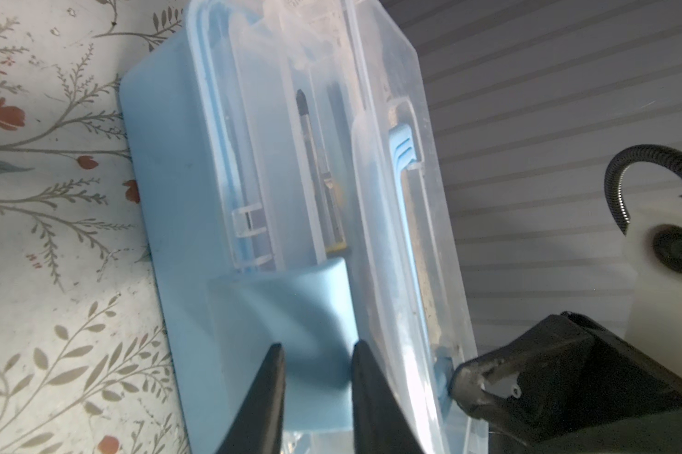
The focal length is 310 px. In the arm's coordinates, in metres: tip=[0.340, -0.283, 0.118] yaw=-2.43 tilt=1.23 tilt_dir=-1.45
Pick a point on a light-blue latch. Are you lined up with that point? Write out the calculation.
Light-blue latch: at (305, 303)
Going straight down, the gripper lands at: (306, 362)
Error right in the picture ≈ -0.003 m
Error up in the picture ≈ 0.015 m
Picture right, in the arm's axes = (cos(yaw), sin(yaw)) = (cos(-2.43), sin(-2.43)) = (-0.757, -0.653)
Picture up, in the arm's axes = (-sin(yaw), cos(yaw)) = (0.653, -0.757)
Move = error right × picture right + error up × picture up = -0.003 × (-0.757, -0.653) + 0.015 × (0.653, -0.757) = (0.012, -0.009) m
New position = tip + move = (0.340, -0.283) + (0.012, -0.009) = (0.352, -0.292) m
Distance to move = √(0.012² + (-0.009)²) = 0.015 m
Lined up (within 0.02 m)? 0.015 < 0.02, so yes
